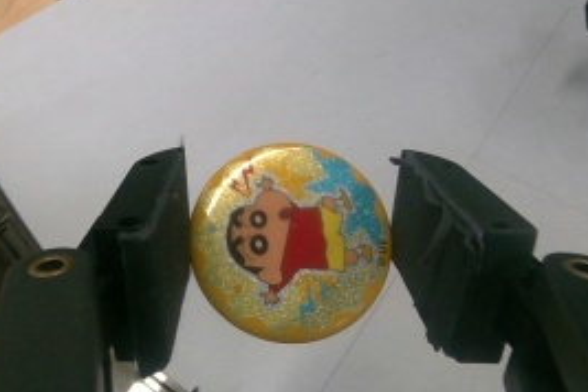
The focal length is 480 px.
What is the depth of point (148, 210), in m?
0.077
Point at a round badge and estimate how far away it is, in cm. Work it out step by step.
Position in the image: (289, 223)
Edges: (289, 144), (289, 342)
Apparent size = 342 - 144 = 198 px
Real size ≈ 3.9 cm
Distance from the camera = focal length · real size / apparent size = 480 · 3.9 / 198 = 9.5 cm
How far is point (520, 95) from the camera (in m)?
0.296
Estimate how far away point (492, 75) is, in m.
0.306
